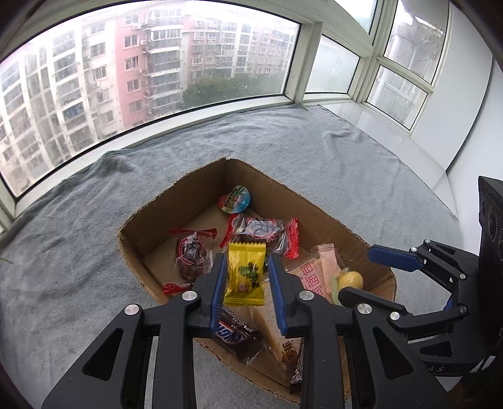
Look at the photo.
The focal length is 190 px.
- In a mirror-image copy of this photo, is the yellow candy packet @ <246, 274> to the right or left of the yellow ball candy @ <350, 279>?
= right
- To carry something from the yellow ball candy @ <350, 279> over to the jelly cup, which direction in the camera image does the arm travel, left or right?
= left
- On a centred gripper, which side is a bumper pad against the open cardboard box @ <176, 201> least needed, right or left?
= right
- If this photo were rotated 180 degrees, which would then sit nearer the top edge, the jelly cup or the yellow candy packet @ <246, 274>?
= the yellow candy packet
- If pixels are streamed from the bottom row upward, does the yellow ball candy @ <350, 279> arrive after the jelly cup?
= no
